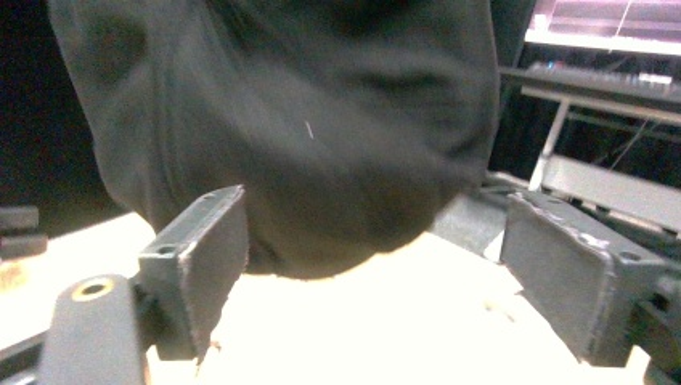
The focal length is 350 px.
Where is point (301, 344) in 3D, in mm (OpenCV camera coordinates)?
(-45, 178, 406)

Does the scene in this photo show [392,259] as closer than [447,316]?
No

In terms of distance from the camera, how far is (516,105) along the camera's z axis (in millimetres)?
1732

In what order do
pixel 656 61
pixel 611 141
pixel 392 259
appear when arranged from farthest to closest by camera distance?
pixel 611 141, pixel 656 61, pixel 392 259

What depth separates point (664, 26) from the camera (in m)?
1.177

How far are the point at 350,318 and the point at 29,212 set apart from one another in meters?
0.462

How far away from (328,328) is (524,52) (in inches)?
60.49

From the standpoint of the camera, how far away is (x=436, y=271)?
542 mm

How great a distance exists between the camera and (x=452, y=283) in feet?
1.714

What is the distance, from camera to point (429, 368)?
389mm

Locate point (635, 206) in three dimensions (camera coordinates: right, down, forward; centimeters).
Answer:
(130.5, 6.2, 153.0)

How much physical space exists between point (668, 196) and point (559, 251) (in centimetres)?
191.1

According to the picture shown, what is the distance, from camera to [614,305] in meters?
0.064

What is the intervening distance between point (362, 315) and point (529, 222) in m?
0.399

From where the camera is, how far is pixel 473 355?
15.98 inches

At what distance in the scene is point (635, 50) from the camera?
1.238 m

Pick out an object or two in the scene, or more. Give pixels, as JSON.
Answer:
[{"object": "hat", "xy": [305, 127]}]

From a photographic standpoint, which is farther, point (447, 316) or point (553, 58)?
point (553, 58)
